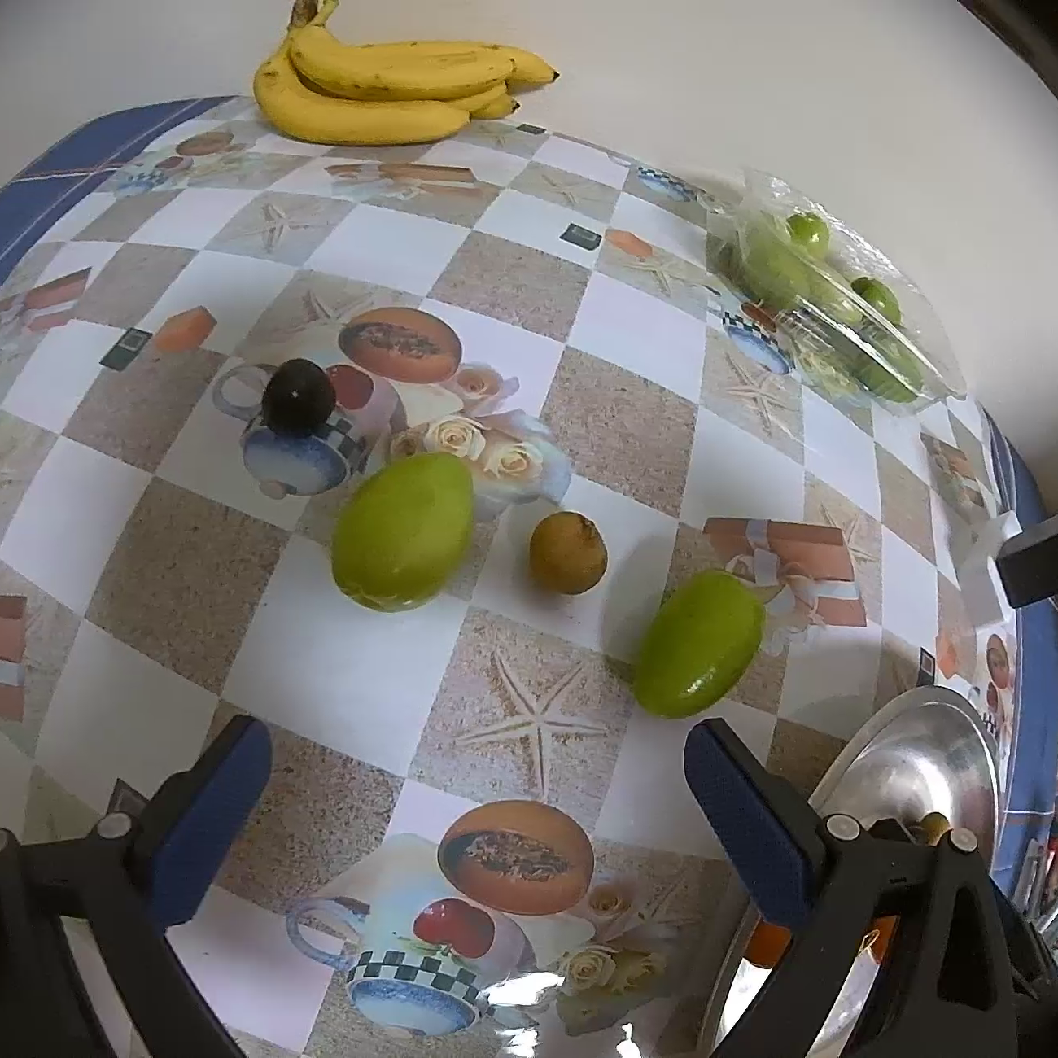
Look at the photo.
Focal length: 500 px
Query: A lid slides in horizontally and hides the small brown fruit at (569, 552) only after hiding the dark plum. From which side of the image does it enter: left or right?
Result: left
Query: Suppose a gust pushed the small brown fruit at (569, 552) leftward in the camera's view. Would that bring it nearer to the dark plum side to side?
Result: yes
